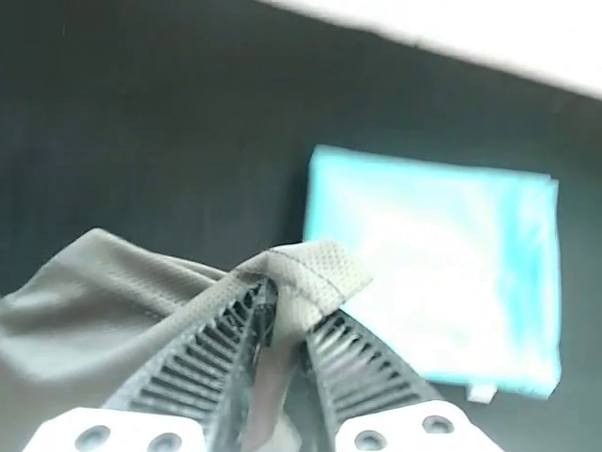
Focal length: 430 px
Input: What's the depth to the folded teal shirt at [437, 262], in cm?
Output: 29.4
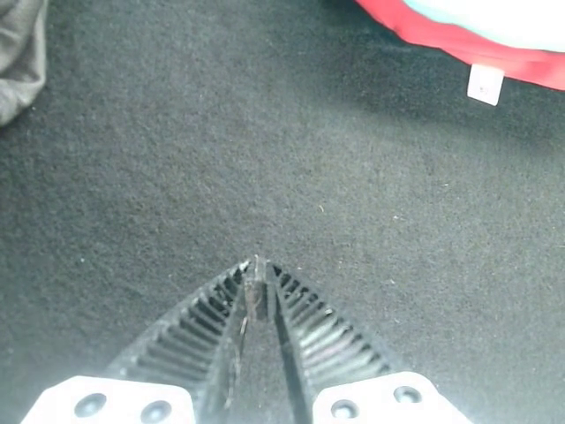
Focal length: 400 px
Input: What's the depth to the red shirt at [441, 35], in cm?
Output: 15.8
